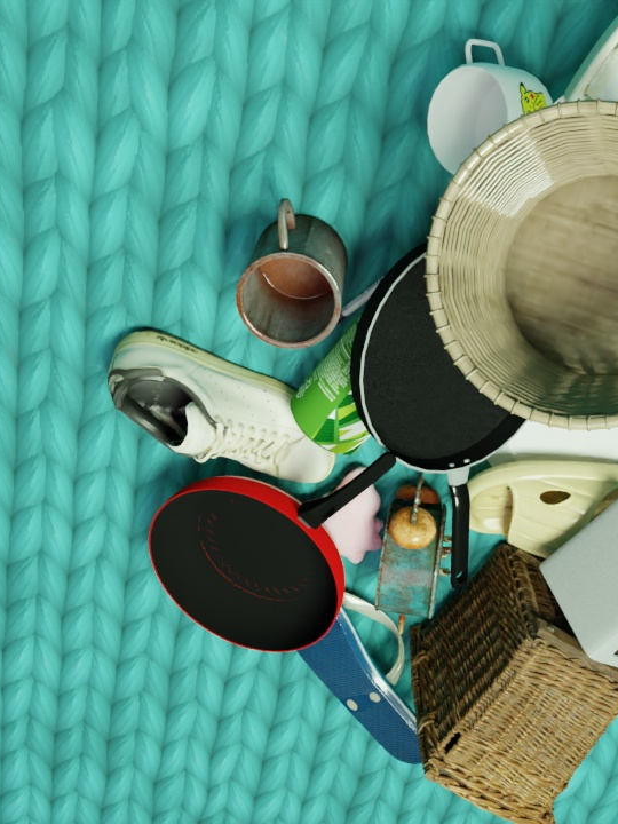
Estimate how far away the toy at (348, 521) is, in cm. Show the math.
Opposite edges: (356, 467), (356, 564)
True size parallel to the image plane: about 10.2 cm
Size in pixels = 564 - 467 = 97 px
Focal length: about 1050 px
Depth = focal length * true size / size in pixels = 1050 * 10.2 / 97 = 110.4 cm
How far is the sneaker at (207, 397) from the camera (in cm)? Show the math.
Opposite edges: (109, 367), (336, 462)
True size parallel to the image plane: about 23.8 cm
Size in pixels = sqrt((336 - 109)^2 + (462 - 367)^2) = 246 px
Depth = focal length * true size / size in pixels = 1050 * 23.8 / 246 = 101.6 cm
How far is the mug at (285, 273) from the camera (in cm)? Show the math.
Opposite edges: (331, 226), (264, 342)
True size parallel to the image plane: about 11.9 cm
Size in pixels = sqrt((331 - 264)^2 + (342 - 226)^2) = 134 px
Depth = focal length * true size / size in pixels = 1050 * 11.9 / 134 = 93.2 cm
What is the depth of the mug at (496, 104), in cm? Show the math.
Opposite edges: (434, 156), (540, 80)
True size parallel to the image plane: about 10.8 cm
Size in pixels = sqrt((540 - 434)^2 + (156 - 80)^2) = 130 px
Depth = focal length * true size / size in pixels = 1050 * 10.8 / 130 = 87.2 cm
